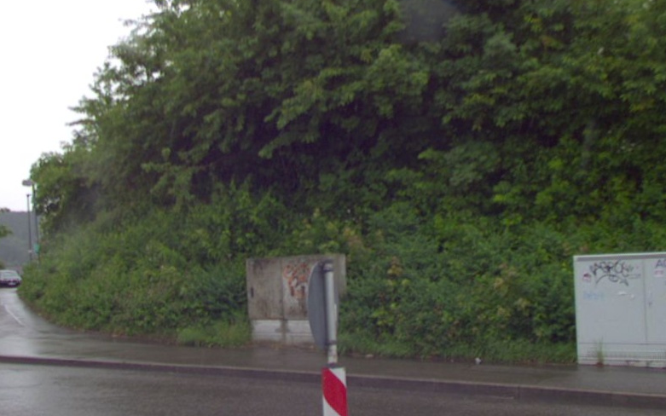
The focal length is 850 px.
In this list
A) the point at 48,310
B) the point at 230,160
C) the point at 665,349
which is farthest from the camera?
the point at 48,310

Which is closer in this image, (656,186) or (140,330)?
(656,186)

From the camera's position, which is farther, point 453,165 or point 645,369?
point 453,165

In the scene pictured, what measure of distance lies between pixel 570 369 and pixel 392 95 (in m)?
6.03

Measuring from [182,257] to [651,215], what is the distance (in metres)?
8.78

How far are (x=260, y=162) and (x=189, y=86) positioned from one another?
2531 mm

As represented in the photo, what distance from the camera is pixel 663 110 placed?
15.5 m

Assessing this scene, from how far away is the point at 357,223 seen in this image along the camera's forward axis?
17.2 m

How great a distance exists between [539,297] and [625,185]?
407 cm

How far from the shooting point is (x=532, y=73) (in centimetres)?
1510

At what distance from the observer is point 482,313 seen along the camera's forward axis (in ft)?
44.4

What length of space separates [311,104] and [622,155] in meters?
5.50

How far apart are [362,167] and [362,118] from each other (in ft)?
3.05

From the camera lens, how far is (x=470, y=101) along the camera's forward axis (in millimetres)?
15952

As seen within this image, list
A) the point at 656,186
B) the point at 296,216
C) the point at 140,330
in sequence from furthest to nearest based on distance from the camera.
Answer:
1. the point at 296,216
2. the point at 140,330
3. the point at 656,186

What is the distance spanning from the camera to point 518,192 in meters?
16.0

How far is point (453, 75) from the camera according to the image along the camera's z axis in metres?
16.4

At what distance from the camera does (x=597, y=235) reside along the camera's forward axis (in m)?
15.2

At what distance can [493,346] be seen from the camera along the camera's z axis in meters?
13.3

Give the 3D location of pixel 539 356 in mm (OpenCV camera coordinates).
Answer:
(2973, 2136, 12980)

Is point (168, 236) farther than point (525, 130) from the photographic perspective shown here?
Yes

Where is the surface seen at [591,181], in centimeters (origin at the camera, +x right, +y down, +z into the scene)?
(450, -44, 1606)

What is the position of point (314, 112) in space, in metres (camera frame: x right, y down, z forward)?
(-0.40, -1.80, 16.93)
